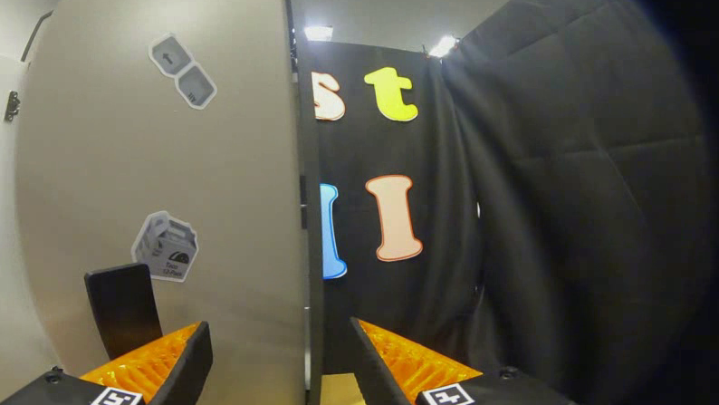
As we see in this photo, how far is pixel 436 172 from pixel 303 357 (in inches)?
37.74

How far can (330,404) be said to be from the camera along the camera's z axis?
661 mm

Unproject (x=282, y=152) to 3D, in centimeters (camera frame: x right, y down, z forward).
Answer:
(-7.4, -5.6, 27.4)

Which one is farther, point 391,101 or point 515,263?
point 391,101

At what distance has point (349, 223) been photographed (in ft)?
3.11

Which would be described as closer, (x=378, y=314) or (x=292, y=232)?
(x=292, y=232)

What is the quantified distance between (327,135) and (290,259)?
2.521 feet

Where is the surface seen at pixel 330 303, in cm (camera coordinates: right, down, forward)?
(-8.1, 36.8, 88.1)

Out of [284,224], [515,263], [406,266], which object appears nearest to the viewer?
[284,224]

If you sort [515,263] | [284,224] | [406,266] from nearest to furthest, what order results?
[284,224] → [515,263] → [406,266]

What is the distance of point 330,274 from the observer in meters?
0.83

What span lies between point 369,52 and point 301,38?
1010 millimetres

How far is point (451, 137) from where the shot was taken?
1.15 meters

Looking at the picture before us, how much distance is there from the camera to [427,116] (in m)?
1.17

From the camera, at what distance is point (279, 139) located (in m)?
0.27

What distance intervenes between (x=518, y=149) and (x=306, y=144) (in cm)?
81.8

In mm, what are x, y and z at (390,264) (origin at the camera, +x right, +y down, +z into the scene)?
(116, 240, 988)

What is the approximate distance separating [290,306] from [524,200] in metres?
0.84

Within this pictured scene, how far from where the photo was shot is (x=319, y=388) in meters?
0.33

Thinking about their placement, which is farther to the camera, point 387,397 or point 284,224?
point 284,224

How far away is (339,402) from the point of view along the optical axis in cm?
67.5

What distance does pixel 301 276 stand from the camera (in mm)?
302

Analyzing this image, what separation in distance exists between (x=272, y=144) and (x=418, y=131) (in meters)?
0.97
